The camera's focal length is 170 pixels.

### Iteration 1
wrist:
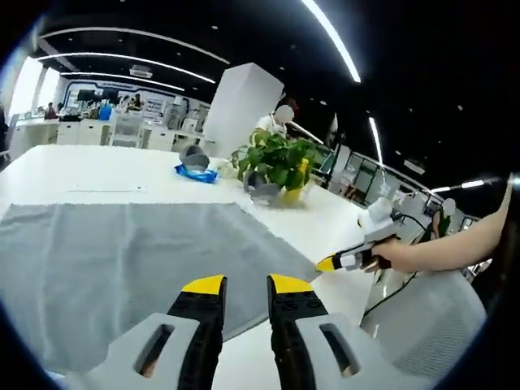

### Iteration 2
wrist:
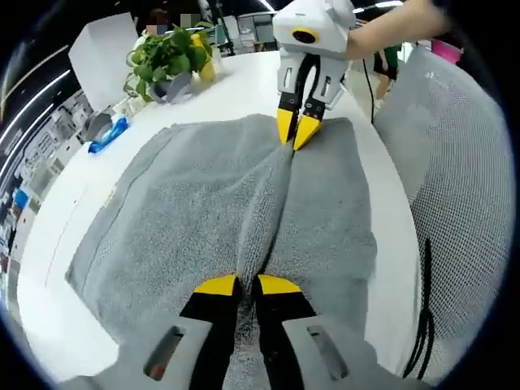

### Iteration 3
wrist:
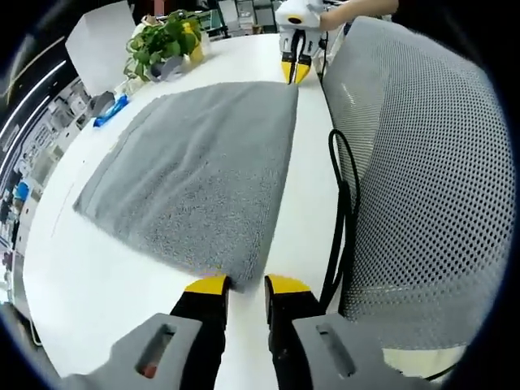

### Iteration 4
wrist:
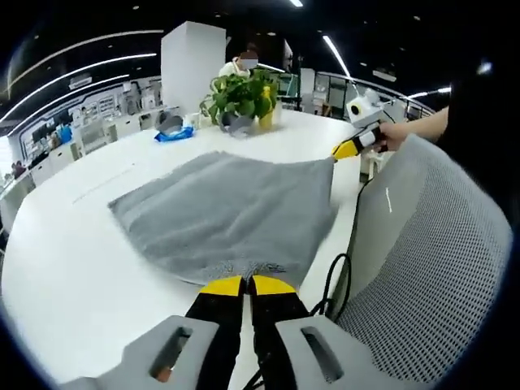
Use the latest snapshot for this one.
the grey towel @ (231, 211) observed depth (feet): 1
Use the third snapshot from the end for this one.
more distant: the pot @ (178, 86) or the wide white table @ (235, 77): wide white table
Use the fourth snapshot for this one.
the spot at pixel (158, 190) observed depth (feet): 1
